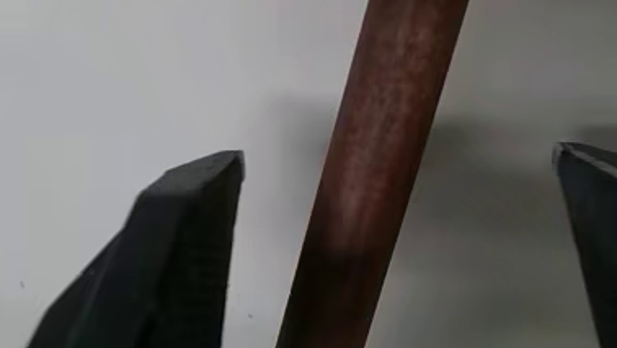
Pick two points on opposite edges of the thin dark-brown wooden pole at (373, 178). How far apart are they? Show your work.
Physical span ≈ 1.2 cm
Edge pixels: (326, 164), (410, 189)
Span in the image = √((410 − 326)² + (189 − 164)²) = 88 px
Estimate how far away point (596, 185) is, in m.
0.087
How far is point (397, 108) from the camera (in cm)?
8.2
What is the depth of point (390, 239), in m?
0.087
